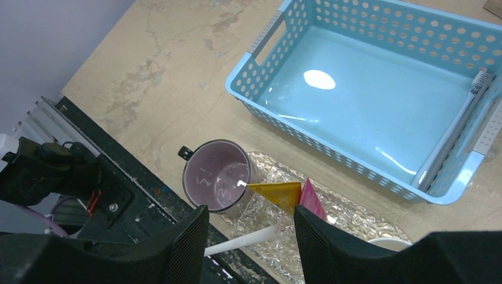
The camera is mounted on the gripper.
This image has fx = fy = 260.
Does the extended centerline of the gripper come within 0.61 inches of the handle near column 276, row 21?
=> No.
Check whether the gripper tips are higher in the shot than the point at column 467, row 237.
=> Yes.
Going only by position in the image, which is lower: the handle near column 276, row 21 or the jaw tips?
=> The jaw tips.
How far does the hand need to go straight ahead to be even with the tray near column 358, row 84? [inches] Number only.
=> 10.3
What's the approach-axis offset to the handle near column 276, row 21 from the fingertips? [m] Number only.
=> 0.307
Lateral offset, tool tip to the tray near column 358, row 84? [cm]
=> 16.1 to the right
